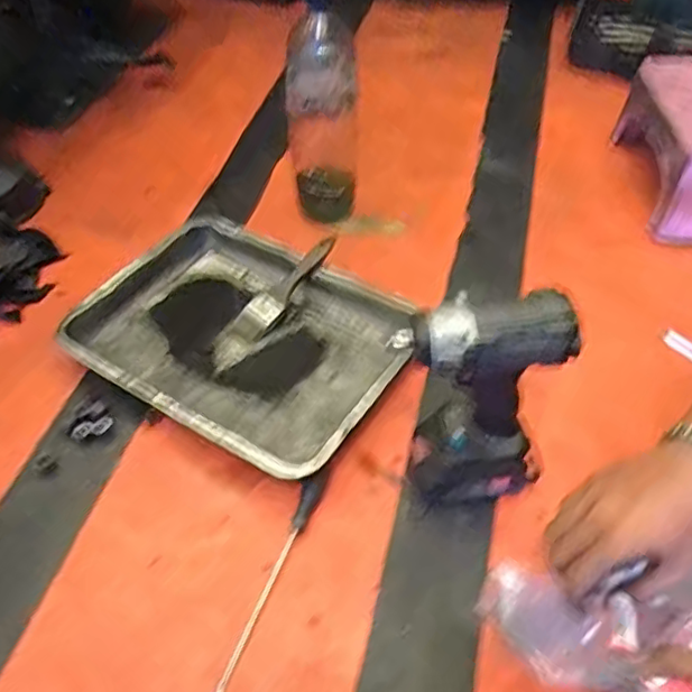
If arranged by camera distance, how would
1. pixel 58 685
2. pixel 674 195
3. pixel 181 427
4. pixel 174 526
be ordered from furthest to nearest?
pixel 674 195 > pixel 181 427 > pixel 174 526 > pixel 58 685

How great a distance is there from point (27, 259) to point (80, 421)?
326 millimetres

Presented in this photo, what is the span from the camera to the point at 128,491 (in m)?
0.724

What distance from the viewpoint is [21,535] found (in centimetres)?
70.0

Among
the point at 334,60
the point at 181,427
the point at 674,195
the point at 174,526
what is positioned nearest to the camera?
the point at 174,526

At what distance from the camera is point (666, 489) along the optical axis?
0.449m

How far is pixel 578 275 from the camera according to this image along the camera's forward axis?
96.5cm

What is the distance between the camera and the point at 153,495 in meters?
0.718

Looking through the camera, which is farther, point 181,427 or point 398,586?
point 181,427

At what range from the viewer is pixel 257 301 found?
890 millimetres

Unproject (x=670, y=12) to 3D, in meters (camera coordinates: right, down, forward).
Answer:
(0.701, -0.721, 1.453)

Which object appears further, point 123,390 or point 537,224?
point 537,224

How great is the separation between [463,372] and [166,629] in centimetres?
36.6

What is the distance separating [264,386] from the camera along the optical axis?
32.14 inches

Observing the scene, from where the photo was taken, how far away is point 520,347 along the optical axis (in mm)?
543

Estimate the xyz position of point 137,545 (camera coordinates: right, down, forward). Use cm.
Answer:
(-21.1, 20.2, 68.1)

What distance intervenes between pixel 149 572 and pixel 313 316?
1.242 ft

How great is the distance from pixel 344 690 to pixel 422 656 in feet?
0.251

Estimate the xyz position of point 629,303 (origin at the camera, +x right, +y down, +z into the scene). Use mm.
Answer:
(396, -59, 933)

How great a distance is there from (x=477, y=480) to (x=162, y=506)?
32.9cm

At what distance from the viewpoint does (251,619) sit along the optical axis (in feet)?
2.078

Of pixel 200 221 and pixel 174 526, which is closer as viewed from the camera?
pixel 174 526

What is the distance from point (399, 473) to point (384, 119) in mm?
895
